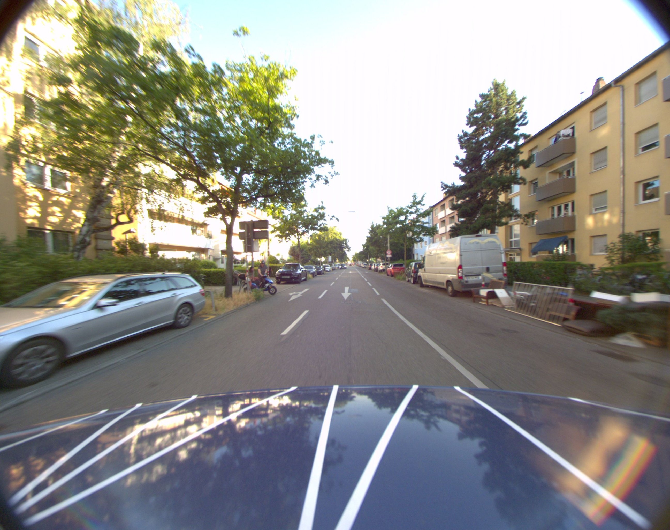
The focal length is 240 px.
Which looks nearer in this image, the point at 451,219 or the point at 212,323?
the point at 212,323

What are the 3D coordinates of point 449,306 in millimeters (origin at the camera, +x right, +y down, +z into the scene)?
(4471, 1532, 9270)

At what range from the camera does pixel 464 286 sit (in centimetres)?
979

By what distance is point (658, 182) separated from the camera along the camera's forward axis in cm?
1222

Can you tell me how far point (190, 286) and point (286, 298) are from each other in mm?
5401

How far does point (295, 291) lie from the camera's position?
48.2ft

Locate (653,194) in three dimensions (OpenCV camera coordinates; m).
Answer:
(18.32, -4.23, 13.57)

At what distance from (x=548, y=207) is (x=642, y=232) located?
22.2ft

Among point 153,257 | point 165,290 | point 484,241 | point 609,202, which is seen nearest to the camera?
point 165,290

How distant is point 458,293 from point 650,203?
42.9 ft

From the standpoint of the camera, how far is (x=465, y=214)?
1919 centimetres

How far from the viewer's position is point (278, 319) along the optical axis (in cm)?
754

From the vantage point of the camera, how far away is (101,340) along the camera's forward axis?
424cm

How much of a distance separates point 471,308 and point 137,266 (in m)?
13.8

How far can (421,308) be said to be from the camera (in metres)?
8.69

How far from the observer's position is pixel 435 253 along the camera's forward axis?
489 inches

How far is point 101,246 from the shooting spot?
12921mm

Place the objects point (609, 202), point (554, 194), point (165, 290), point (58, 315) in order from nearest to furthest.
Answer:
point (58, 315) → point (165, 290) → point (609, 202) → point (554, 194)

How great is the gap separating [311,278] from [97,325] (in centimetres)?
2131

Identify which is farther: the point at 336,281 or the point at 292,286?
the point at 336,281

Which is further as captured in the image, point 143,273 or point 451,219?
point 451,219

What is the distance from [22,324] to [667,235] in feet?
76.5

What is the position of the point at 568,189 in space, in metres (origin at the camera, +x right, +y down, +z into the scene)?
(16.48, -5.58, 16.74)
